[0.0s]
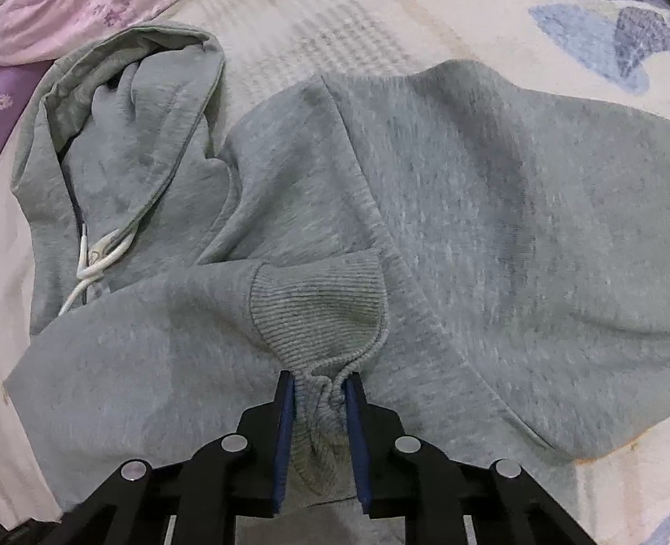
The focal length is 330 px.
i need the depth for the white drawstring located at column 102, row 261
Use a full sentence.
From the viewpoint of this photo, the white drawstring located at column 102, row 261 is 18.4 cm away.
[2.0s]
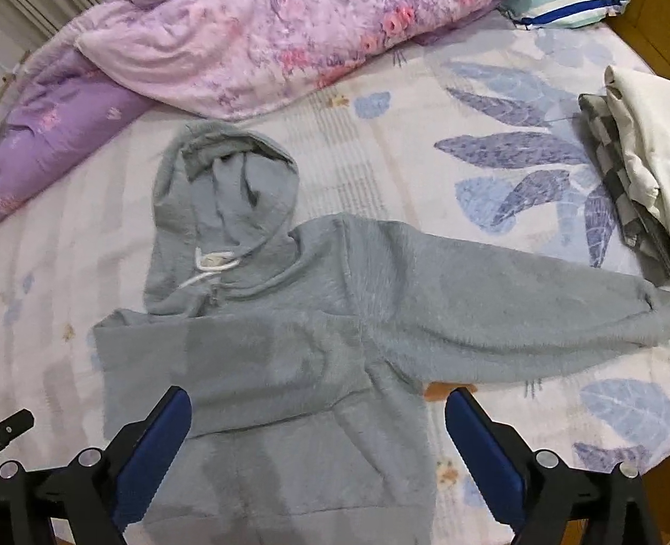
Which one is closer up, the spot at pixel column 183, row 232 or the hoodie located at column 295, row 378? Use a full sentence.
Comparing the spot at pixel column 183, row 232 and the hoodie located at column 295, row 378, the smaller distance from the camera belongs to the hoodie located at column 295, row 378.
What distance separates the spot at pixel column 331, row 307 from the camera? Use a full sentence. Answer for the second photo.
The distance between the lens and the spot at pixel column 331, row 307 is 38.7 cm.
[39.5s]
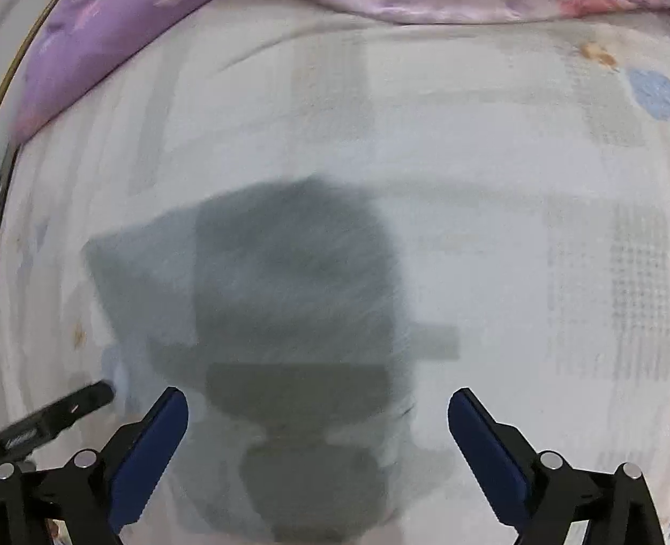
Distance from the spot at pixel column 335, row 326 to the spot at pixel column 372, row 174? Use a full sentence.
The straight-line distance between the spot at pixel column 372, row 174 and the spot at pixel column 335, row 326 is 10.5 cm.
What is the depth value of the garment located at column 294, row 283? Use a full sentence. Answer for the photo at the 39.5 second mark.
The z-distance from the camera to the garment located at column 294, row 283 is 22.2 cm.
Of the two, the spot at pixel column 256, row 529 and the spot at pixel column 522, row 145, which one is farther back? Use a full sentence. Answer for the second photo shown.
Of the spot at pixel column 256, row 529 and the spot at pixel column 522, row 145, the more remote from the camera is the spot at pixel column 522, row 145.
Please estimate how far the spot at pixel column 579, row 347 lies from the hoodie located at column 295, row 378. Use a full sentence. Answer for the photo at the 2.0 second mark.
In the real scene, the spot at pixel column 579, row 347 and the hoodie located at column 295, row 378 are separated by 35.6 cm, point to point.
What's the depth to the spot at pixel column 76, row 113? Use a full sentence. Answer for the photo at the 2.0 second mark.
In camera coordinates, the spot at pixel column 76, row 113 has a depth of 55.3 cm.
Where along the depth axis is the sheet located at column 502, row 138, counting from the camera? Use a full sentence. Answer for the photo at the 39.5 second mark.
The distance between the camera and the sheet located at column 502, row 138 comes out to 19.1 cm.
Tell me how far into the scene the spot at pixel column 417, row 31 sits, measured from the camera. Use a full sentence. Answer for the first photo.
The spot at pixel column 417, row 31 has a depth from the camera of 16.0 cm.
